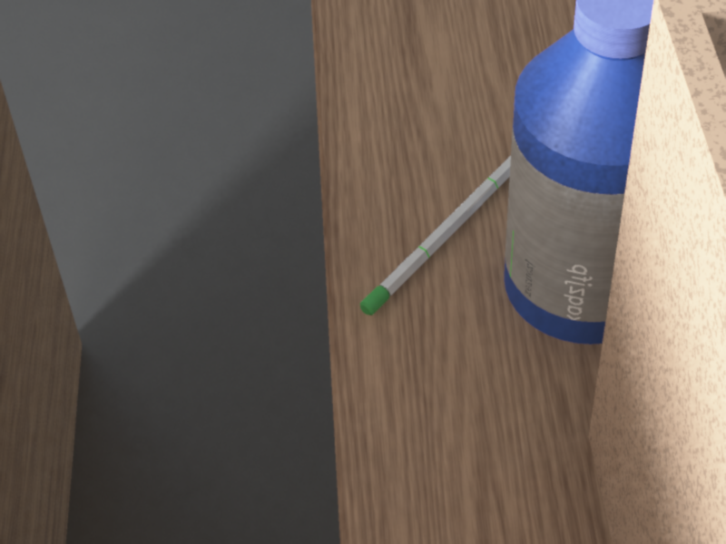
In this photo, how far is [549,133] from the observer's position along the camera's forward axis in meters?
0.520

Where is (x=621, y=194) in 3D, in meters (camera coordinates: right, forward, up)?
(0.093, 0.526, 0.028)

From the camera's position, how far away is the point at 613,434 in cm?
51.5

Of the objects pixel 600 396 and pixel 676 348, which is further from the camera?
pixel 600 396

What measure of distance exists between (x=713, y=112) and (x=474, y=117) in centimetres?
31.8

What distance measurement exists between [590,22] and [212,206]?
1270 millimetres

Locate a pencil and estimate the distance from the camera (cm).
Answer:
[435,240], 62.4 cm

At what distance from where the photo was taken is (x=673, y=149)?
39.3 centimetres

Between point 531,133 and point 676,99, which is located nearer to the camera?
point 676,99

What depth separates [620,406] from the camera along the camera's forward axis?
0.499m

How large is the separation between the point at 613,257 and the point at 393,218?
0.402 ft

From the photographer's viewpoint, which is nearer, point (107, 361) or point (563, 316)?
point (563, 316)

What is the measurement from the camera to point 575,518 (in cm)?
54.4

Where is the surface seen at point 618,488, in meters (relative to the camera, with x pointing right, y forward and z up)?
(0.090, 0.516, -0.076)

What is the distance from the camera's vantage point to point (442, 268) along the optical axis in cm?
62.3

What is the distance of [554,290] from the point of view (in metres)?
0.575

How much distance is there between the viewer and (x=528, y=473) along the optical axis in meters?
0.557

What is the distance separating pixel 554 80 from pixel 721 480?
7.47 inches
